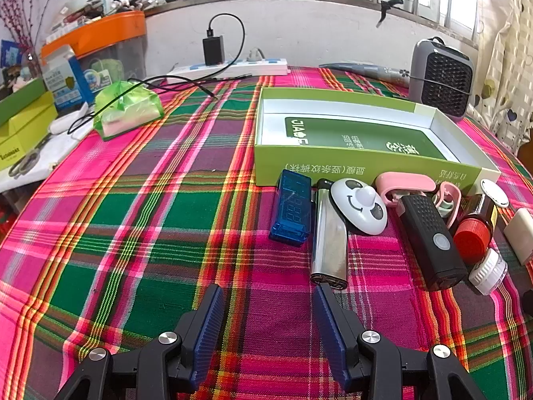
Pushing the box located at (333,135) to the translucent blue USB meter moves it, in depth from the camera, closer
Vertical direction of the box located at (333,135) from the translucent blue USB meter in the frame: up
